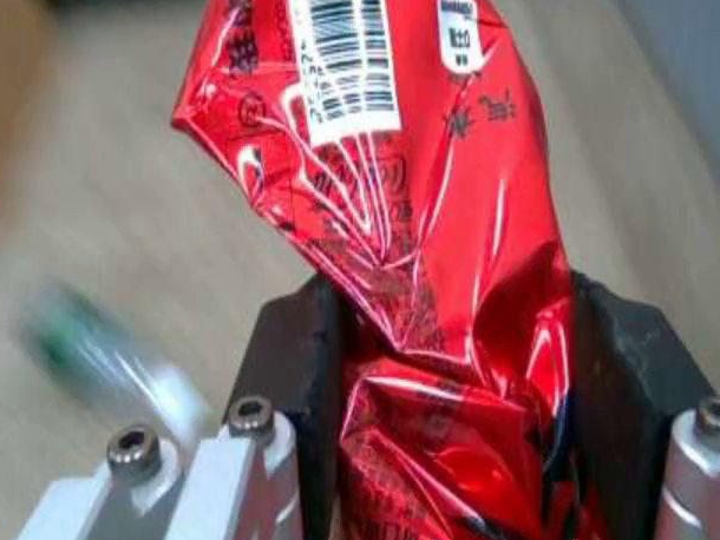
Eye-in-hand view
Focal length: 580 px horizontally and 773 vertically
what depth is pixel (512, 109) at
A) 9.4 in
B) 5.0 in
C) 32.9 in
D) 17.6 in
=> B
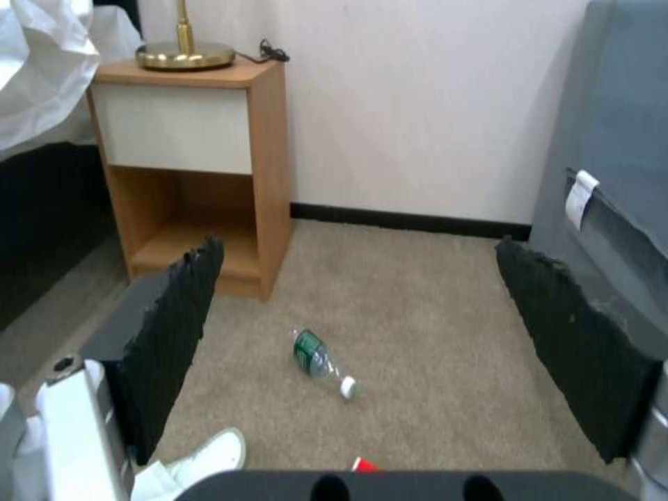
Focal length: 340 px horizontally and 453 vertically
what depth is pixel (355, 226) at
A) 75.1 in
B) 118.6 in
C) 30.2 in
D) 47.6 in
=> D
